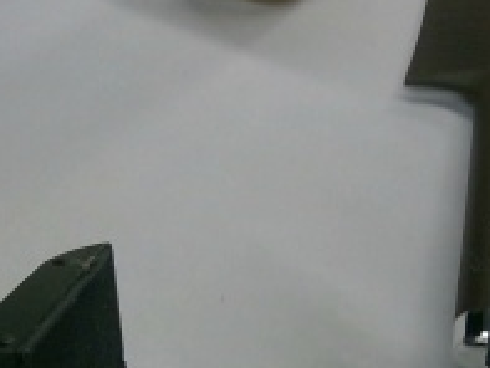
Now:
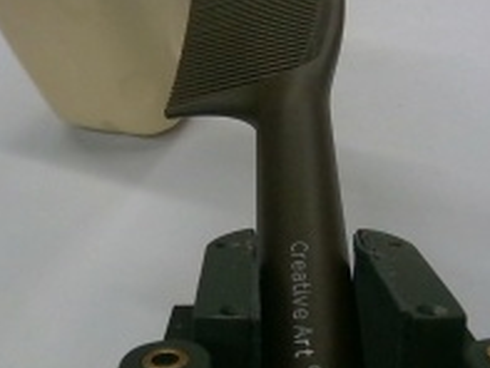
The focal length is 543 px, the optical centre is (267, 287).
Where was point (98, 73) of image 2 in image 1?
out of view
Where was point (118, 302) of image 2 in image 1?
[201, 165]
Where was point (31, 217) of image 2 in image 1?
[126, 71]
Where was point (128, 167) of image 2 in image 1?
[238, 31]
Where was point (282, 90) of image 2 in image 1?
moved
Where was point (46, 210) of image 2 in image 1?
[143, 65]
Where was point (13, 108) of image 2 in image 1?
out of view
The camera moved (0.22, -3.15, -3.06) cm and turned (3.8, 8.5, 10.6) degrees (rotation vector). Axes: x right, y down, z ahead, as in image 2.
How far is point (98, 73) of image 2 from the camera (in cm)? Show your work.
Match in image 1: out of view, so can't triangulate
Depth ~ 24.9 cm
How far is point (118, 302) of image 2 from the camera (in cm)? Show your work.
Match in image 1: (201, 165)
Lens distortion: small
Corrected for the turn = (201, 165) rotated by (-3.8, -8.5, -10.6) degrees = (100, 221)
Parallax in y = 221 - 302 = -81 px
Pixels from centre = 221 - 287 = -66 px
Depth = (focal length * move down - pixels from centre * move ahead) / parallax = (543 * (-3.15) - (-66) * (-3.06)) / (-81) = (-1710.45 - 201.96) / (-81) = -1912.41 / (-81) = 23.6 cm
